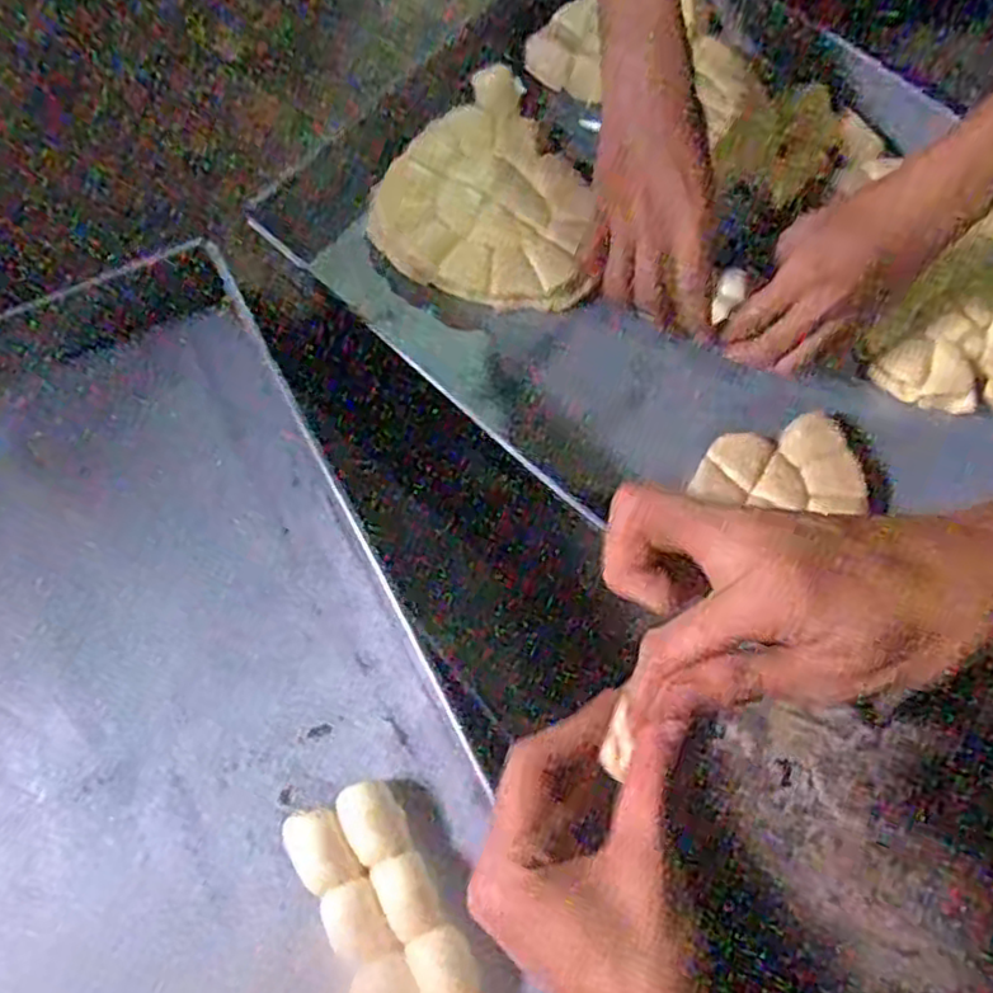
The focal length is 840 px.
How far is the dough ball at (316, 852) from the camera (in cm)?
43.3
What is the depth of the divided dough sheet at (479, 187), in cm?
60.3
